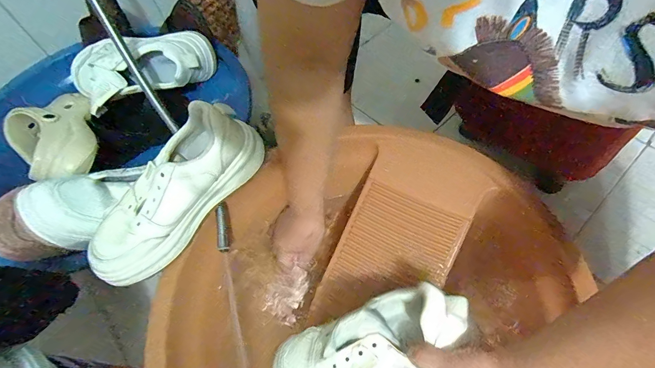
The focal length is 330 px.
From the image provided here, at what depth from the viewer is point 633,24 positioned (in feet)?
0.47

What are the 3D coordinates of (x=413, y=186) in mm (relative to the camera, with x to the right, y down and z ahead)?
(124, 4, 467)

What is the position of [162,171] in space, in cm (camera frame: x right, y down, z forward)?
(-18.2, -1.3, 37.4)

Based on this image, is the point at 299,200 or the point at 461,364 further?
the point at 299,200

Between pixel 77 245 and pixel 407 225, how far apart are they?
1.434 ft

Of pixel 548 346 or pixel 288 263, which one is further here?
pixel 288 263

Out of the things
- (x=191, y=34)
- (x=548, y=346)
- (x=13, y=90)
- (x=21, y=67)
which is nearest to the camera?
(x=548, y=346)

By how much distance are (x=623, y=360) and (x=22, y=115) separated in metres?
0.83

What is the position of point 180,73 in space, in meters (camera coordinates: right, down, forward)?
(-0.231, -0.174, 0.535)

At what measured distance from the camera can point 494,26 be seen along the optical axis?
0.18 metres

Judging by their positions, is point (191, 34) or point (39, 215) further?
point (191, 34)

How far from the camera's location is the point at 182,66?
53.2 centimetres

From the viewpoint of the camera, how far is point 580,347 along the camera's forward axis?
8.93 inches

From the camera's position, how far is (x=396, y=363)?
33.5 cm

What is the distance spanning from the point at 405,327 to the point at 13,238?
0.49m

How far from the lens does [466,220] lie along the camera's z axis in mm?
435

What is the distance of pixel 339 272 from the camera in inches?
18.28

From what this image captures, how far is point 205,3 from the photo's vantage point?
74.0 centimetres

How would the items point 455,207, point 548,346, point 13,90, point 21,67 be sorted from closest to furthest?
point 548,346 < point 455,207 < point 13,90 < point 21,67

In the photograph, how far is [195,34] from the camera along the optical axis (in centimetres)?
57.4

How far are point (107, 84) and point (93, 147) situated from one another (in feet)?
0.34

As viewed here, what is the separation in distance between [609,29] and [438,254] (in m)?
0.33

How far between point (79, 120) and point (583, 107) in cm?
67.7
